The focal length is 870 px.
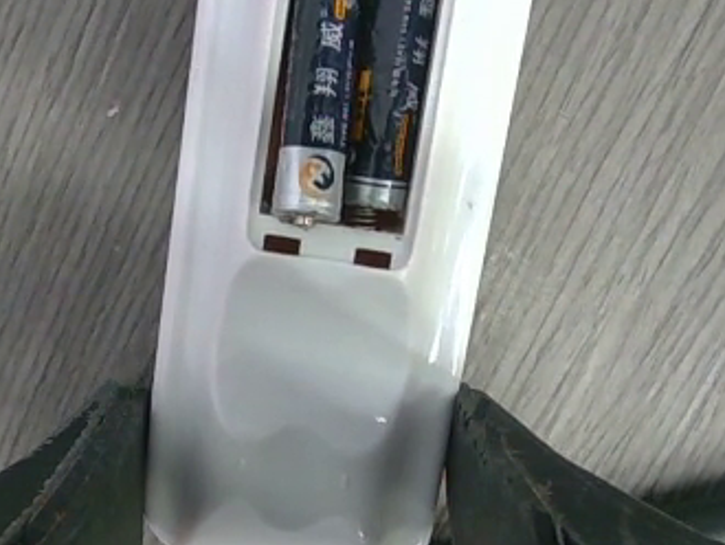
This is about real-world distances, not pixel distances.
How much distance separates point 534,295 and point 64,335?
0.270ft

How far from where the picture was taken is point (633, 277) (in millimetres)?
155

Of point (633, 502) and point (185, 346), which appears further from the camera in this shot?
point (185, 346)

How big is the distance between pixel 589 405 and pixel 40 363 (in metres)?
0.098

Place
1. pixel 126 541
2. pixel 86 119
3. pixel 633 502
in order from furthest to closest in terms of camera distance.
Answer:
pixel 86 119, pixel 126 541, pixel 633 502

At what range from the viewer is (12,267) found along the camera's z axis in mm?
144

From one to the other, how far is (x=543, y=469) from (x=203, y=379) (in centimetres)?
5.5

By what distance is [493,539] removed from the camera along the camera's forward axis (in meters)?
0.109

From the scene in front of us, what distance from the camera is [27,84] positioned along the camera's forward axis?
0.456 feet

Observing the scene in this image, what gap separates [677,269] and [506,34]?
0.186ft

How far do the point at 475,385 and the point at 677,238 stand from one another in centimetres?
4.4

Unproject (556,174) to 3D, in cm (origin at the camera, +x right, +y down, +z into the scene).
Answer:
(3.3, -1.7, 15.1)

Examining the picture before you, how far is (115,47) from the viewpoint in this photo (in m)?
0.139

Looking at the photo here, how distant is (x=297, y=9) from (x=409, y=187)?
0.030 metres

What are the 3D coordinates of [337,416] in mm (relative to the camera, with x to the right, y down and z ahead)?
(-4, 22, 132)

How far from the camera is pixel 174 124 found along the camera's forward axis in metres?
0.143

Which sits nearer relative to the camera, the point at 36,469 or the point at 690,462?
the point at 36,469

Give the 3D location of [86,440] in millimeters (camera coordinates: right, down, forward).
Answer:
(-36, 22, 110)

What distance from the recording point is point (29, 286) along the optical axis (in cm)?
14.5

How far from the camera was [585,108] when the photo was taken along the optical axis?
5.87 inches

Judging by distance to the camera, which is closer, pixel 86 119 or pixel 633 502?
pixel 633 502

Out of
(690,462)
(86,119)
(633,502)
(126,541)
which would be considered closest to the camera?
(633,502)

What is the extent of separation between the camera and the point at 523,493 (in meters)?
0.095
